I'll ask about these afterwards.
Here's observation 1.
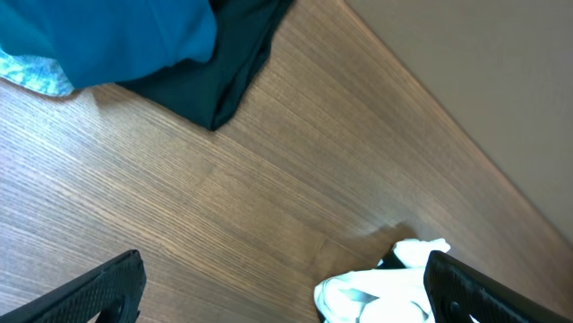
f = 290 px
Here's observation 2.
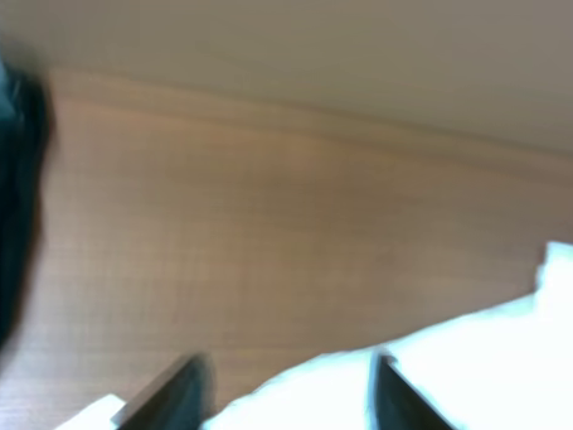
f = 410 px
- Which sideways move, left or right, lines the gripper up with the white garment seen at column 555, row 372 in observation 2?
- Right
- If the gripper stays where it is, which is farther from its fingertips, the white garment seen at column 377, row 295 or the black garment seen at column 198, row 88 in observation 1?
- The white garment
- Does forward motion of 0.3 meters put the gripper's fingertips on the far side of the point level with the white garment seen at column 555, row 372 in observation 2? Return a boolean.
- True
